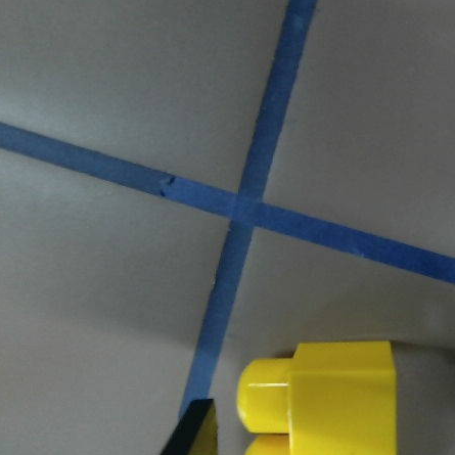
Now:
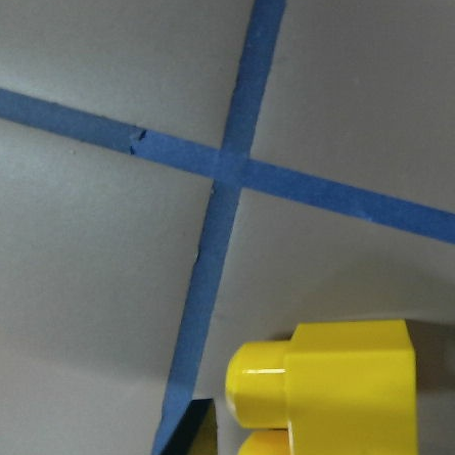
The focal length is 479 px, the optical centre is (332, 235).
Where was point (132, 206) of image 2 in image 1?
[160, 239]
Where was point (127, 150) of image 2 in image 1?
[158, 193]
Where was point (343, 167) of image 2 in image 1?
[340, 211]
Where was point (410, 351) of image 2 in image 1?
[393, 370]
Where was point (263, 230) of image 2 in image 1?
[272, 262]
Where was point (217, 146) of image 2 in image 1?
[235, 191]
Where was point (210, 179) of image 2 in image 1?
[227, 219]
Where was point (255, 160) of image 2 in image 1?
[266, 203]
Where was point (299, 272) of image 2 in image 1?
[301, 298]
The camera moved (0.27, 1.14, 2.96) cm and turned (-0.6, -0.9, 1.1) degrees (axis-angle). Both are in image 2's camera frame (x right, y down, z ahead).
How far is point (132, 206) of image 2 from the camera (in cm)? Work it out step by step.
Same point in image 1: (160, 239)
Lens distortion: small
With the camera's turn undone = (160, 239) rotated by (0.6, 0.9, -1.1) degrees = (169, 237)
Shift in x = 169 - 132 = 37 px
Pixels from centre = 169 - 332 = -163 px
Depth = (focal length * move right - pixels from centre * move ahead) / shift = (479 * 0.27 - (-163) * 2.96) / 37 = (129.33 - (-482.48)) / 37 = 611.81 / 37 = 16.5 cm
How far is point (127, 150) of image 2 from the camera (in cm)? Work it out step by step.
Same point in image 1: (158, 193)
Lens distortion: small
With the camera's turn undone = (158, 193) rotated by (0.6, 0.9, -1.1) degrees = (165, 191)
Shift in y = 191 - 150 = 41 px
Pixels from centre = 191 - 235 = -44 px
Depth = (focal length * move down - pixels from centre * move ahead) / shift = (479 * 1.14 - (-44) * 2.96) / 41 = (546.06 - (-130.24)) / 41 = 676.3 / 41 = 16.5 cm
